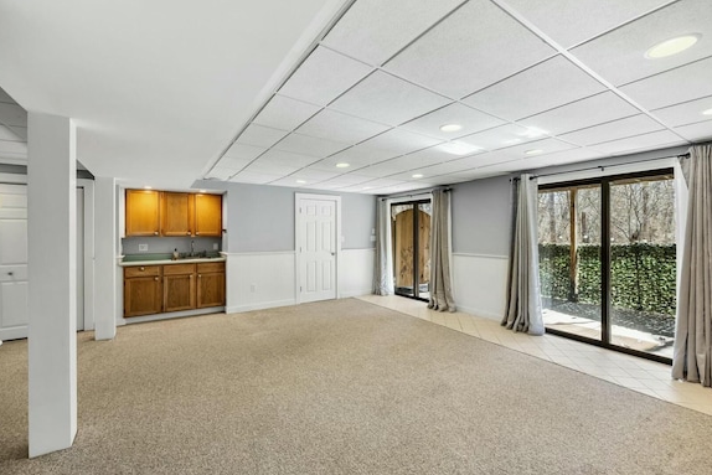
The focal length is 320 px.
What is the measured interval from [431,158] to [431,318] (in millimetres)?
2779

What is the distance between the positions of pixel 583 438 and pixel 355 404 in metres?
1.63

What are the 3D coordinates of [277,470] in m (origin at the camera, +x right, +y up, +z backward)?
(-0.47, -1.38, -1.92)

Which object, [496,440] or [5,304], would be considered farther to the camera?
[5,304]

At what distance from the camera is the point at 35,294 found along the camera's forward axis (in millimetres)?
2034

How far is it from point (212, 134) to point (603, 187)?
439cm

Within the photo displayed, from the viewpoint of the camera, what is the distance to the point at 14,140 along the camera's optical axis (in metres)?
3.20

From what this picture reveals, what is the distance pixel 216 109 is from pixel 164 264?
4017 millimetres

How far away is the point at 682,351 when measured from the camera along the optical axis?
307 centimetres

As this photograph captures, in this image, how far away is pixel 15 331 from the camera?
4.23m

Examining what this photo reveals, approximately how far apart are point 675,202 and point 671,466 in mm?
2631

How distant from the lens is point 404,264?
733 centimetres

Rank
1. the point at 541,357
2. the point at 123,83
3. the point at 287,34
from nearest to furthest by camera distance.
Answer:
the point at 287,34, the point at 123,83, the point at 541,357

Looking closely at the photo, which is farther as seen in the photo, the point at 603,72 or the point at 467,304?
the point at 467,304

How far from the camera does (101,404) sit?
2.65 m

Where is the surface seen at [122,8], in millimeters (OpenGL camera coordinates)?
(-803, 790, -1096)

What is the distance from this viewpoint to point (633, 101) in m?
2.15

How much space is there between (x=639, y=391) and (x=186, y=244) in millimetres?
6620

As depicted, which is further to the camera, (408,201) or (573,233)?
(408,201)

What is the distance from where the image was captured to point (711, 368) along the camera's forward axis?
2910mm

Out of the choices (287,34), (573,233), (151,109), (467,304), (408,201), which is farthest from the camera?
(408,201)

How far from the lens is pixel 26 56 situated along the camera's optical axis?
4.52 ft

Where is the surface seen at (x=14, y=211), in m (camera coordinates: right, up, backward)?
(-4.45, 0.34, -4.20)
